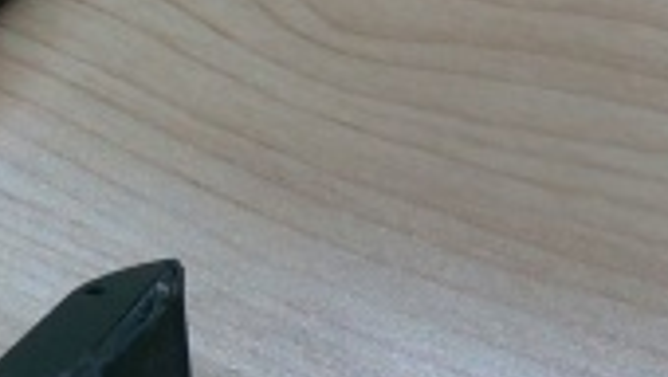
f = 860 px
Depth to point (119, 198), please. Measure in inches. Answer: 5.0 in
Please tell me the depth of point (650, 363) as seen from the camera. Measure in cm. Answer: 10.4 cm
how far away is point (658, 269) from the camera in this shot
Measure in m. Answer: 0.111 m
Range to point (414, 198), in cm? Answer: 12.2 cm
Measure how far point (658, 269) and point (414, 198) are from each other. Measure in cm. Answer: 3.5 cm
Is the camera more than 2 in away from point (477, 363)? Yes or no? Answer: yes
